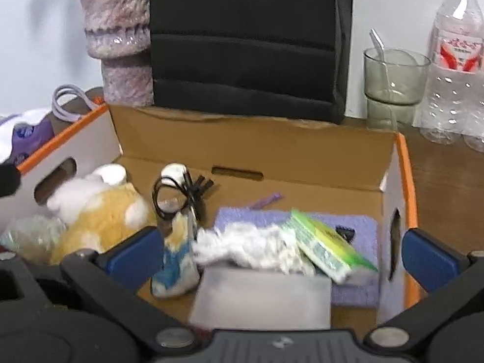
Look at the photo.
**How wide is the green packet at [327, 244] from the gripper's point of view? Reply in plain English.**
I'd say 2.7cm.

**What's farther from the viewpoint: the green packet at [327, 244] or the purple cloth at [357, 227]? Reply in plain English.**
The purple cloth sits farther back.

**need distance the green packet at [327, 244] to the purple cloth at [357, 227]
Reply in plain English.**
It's about 7.9cm.

